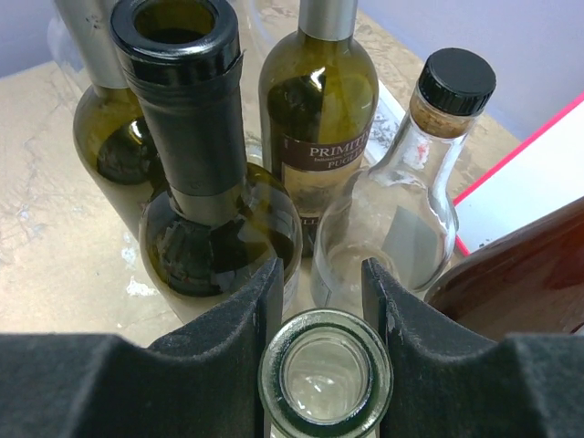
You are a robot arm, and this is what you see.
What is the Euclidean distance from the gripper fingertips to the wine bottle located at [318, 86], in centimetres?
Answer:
11.0 cm.
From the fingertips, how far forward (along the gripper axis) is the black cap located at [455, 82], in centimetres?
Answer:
5.2 cm.
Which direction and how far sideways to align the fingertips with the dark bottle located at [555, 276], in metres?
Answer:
0.095 m right.
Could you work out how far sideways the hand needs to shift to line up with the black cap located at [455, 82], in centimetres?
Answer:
4.9 cm right.
